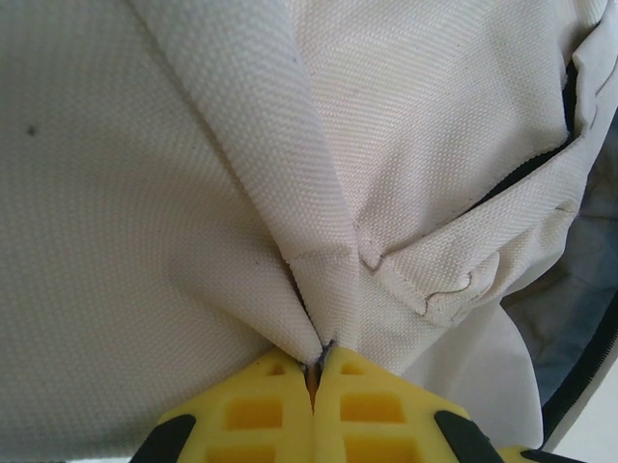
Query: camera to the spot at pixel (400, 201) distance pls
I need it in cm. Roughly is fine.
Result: 10cm
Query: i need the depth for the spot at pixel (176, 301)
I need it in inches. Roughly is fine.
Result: 3in
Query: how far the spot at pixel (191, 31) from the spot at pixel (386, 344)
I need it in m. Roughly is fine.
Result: 0.09m
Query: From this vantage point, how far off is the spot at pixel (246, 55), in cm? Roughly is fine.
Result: 6cm
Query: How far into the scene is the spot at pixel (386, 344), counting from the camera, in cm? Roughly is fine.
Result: 10cm
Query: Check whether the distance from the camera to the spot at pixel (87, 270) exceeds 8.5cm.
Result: no
